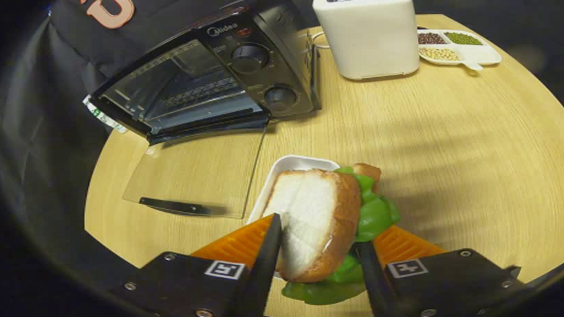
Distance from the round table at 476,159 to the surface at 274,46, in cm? Just about 25.6 cm.
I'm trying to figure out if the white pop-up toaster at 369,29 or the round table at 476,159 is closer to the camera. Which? The round table sits closer.
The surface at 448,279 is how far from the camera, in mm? The camera is 53 mm from the surface at 448,279.
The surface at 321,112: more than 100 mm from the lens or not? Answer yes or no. Yes
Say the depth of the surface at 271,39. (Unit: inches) Depth: 6.8 in.
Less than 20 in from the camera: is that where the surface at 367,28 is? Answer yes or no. Yes
